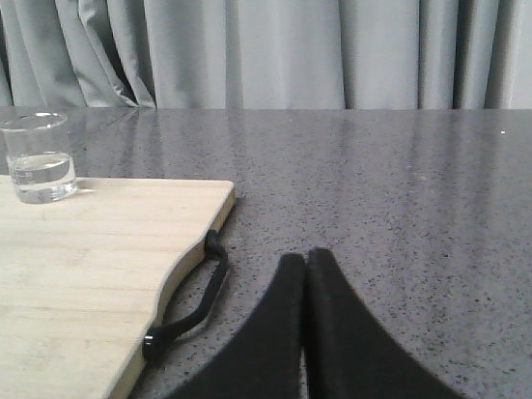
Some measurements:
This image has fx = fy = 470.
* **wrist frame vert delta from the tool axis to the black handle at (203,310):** 0.097 m down.
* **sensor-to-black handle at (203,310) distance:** 0.257 m.
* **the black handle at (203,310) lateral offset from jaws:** 0.057 m to the left.
